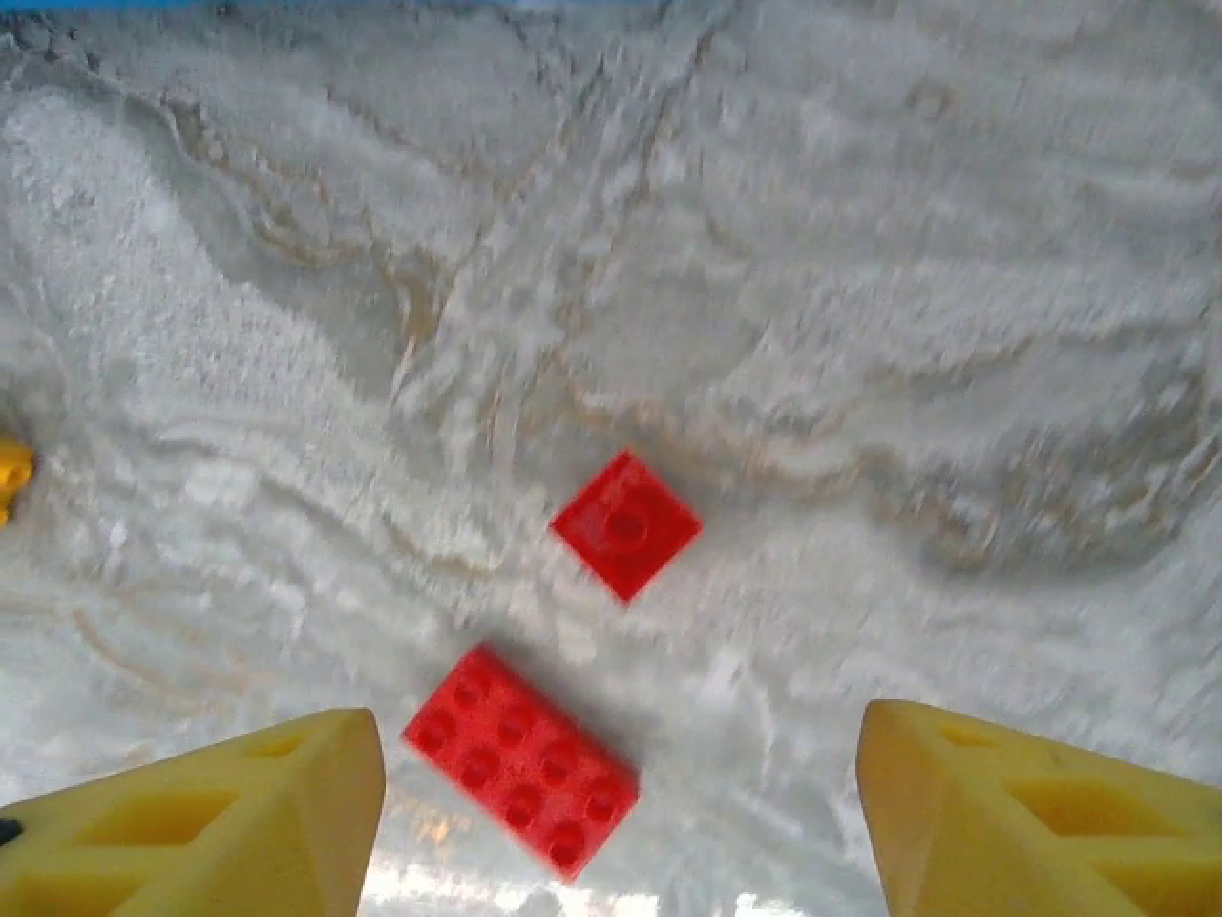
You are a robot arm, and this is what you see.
Q: How wide is the long red brick located at x=520, y=759, so I know how far to open the claw? Give it in centimeters. Reply in plain English.
A: Approximately 3 cm.
Q: Sanity check: how long is the long red brick located at x=520, y=759 really? Give it in centimeters. Reply in plain English.
A: Probably 6 cm.
Q: i need the depth for the small red square located at x=625, y=524
Give it in centimeters. Reply in plain English.
A: Its depth is about 21 cm.
Q: How wide should I open the fingers to get around the small red square located at x=625, y=524? Give it in centimeters. Reply in plain English.
A: That'd be about 3 cm.
Q: Depth to the long red brick located at x=520, y=759, please. Give it in centimeters. Reply in plain English.
A: About 21 cm from the camera.
